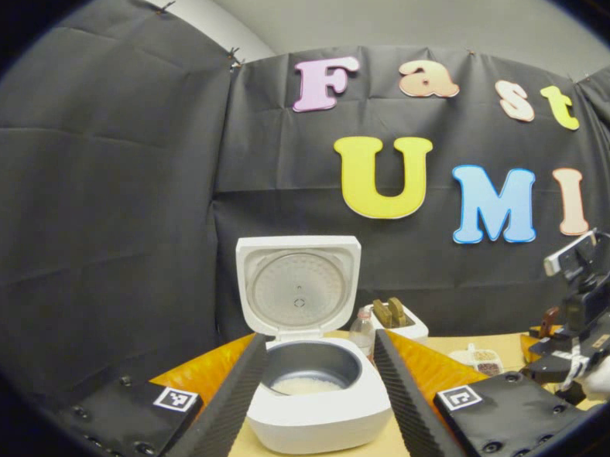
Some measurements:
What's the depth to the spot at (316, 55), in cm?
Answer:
From where the picture was taken, the spot at (316, 55) is about 98.4 centimetres away.
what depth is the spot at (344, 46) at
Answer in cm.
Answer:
The spot at (344, 46) lies at roughly 94.0 centimetres from the camera.
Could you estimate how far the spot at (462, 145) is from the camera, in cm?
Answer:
In camera coordinates, the spot at (462, 145) has a depth of 77.2 centimetres.
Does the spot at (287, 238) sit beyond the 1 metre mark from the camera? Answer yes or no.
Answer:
No
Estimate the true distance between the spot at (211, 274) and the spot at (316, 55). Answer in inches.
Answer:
Going straight from the spot at (211, 274) to the spot at (316, 55) covers 52.2 inches.
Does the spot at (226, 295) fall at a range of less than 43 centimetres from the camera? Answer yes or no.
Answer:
No
